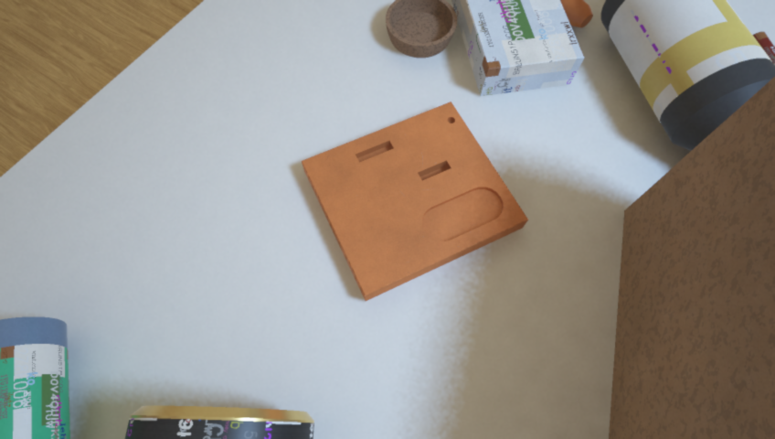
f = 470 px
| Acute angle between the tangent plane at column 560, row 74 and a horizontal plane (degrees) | 90 |
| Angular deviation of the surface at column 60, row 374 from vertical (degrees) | 0 |
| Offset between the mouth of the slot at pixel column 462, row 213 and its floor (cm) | 0.4 |
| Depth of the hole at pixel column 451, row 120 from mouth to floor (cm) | 0.4 |
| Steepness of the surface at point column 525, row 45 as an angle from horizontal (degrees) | 0 |
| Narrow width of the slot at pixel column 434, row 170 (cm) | 0.7 |
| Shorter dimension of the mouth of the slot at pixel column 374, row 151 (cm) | 0.7 |
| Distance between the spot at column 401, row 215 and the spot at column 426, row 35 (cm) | 16.9 |
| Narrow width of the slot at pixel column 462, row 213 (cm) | 2.6 |
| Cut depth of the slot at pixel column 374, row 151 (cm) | 0.6 |
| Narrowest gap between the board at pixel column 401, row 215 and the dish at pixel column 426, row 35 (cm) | 5.2 |
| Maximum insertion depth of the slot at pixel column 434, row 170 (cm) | 0.8 |
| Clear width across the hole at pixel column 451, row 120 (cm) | 0.6 |
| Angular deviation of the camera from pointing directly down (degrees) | 24 |
